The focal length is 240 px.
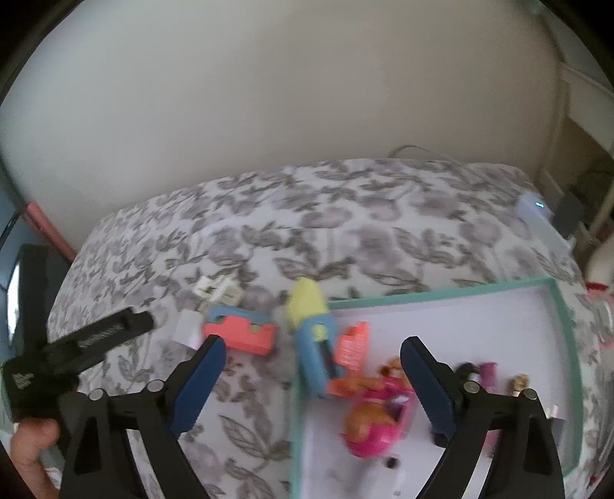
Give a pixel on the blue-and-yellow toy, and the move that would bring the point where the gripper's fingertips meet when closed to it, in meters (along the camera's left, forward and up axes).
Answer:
(312, 338), offset (0.000, 0.054, -0.018)

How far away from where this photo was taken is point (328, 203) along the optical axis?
0.34 meters

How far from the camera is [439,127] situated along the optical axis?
0.33 meters

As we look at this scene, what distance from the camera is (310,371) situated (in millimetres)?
174

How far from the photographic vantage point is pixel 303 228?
1.032ft

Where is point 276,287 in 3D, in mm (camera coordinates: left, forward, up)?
(41, 273, -20)

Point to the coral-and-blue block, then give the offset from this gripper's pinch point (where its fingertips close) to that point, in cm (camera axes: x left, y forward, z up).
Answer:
(241, 326), offset (7.0, 9.2, -1.9)

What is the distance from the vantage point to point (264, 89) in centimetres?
32.7

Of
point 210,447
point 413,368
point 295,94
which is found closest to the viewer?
point 413,368

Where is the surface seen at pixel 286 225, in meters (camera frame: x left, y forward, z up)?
(0.034, 0.327, 0.063)

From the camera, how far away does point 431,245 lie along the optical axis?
0.26m

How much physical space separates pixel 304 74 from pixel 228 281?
35.9 centimetres

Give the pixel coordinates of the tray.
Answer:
(563, 326)

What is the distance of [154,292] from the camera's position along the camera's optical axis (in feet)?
1.00

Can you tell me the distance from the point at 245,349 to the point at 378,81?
0.44 m

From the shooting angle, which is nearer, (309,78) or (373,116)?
(309,78)

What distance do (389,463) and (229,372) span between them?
0.18 meters

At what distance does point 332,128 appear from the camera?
1.244ft

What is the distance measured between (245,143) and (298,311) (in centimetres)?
39.1
